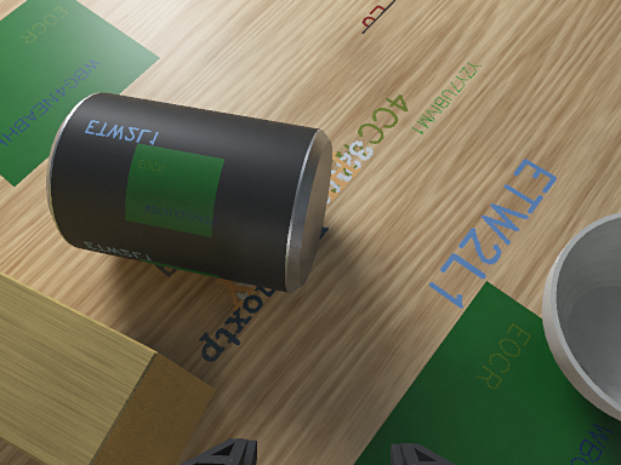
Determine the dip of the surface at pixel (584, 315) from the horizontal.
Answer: about 0°
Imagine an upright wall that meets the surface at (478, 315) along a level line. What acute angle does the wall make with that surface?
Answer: about 90°
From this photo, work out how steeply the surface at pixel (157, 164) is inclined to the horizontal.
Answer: about 13°
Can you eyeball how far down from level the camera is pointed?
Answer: about 66°
